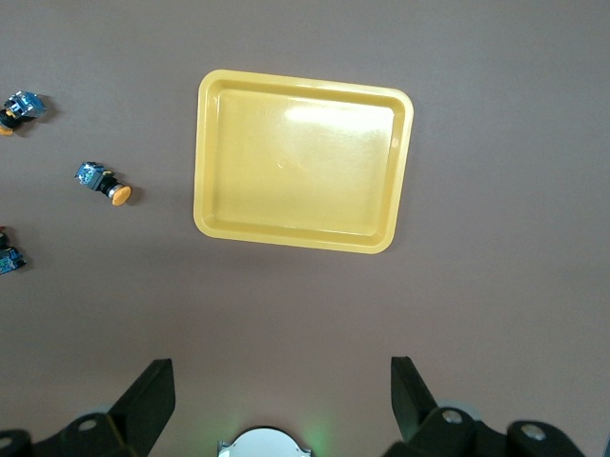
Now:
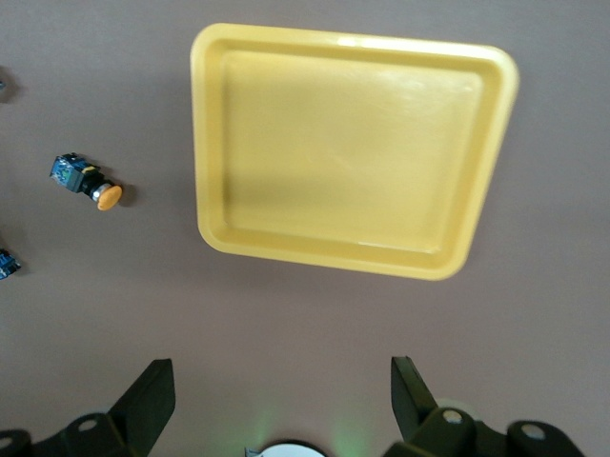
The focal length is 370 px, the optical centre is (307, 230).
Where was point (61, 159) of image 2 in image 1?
[86, 164]
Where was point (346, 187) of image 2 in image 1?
[306, 186]
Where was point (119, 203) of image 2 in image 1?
[127, 201]
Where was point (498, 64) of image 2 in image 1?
[401, 100]
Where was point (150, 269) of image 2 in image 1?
[146, 260]
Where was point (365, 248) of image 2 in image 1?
[321, 233]
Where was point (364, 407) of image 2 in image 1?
[325, 381]
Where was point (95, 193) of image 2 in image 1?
[111, 191]
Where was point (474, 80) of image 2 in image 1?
[388, 112]
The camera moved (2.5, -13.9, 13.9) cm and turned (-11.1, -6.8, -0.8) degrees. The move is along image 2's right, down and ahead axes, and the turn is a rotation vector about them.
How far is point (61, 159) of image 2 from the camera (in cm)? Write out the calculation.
Same point in image 1: (86, 164)
Lens distortion: small
With the camera's turn undone = (86, 164) rotated by (11.1, 6.8, 0.8) degrees = (133, 90)
Shift in x = 133 - 61 = 72 px
Pixels from centre = 133 - 307 = -174 px
Depth = (focal length * move right - pixels from centre * move ahead) / shift = (370 * 2.5 - (-174) * 13.9) / 72 = (925 - (-2418.6)) / 72 = 3343.6 / 72 = 46.4 cm
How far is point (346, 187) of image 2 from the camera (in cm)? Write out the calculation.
Same point in image 1: (306, 186)
Lens distortion: small
With the camera's turn undone = (306, 186) rotated by (11.1, 6.8, 0.8) degrees = (352, 110)
Shift in y = 110 - 187 = -77 px
Pixels from centre = 110 - 230 = -120 px
Depth = (focal length * move down - pixels from centre * move ahead) / shift = (370 * (-13.9) - (-120) * 13.9) / (-77) = (-5143 - (-1668)) / (-77) = -3475 / (-77) = 45.1 cm
